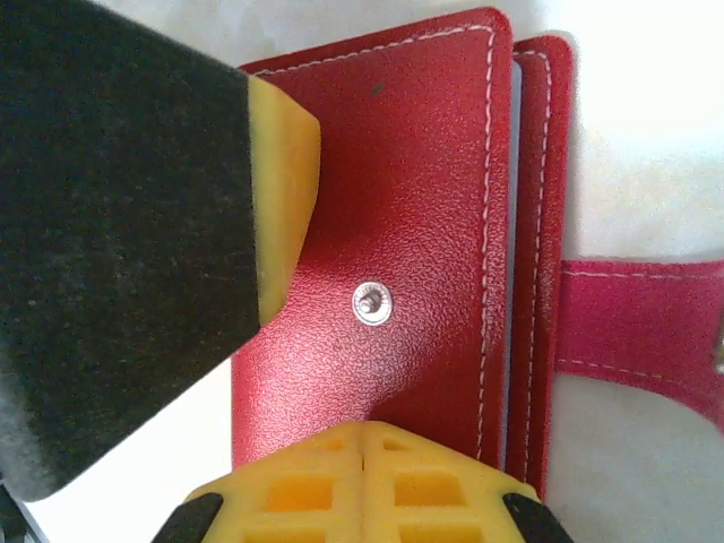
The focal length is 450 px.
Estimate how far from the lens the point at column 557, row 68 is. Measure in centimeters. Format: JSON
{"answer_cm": 7.9}
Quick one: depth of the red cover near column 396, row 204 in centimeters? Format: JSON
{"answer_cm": 8.1}
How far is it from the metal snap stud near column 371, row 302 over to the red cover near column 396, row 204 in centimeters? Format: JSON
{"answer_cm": 1.9}
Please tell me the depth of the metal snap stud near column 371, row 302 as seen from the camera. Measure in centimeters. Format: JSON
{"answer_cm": 8.6}
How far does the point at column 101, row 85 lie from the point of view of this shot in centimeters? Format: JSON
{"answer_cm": 4.0}
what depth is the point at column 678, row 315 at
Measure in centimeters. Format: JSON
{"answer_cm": 7.3}
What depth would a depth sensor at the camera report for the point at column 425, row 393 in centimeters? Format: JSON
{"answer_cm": 8.2}
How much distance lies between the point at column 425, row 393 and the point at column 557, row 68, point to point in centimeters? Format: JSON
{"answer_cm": 6.3}
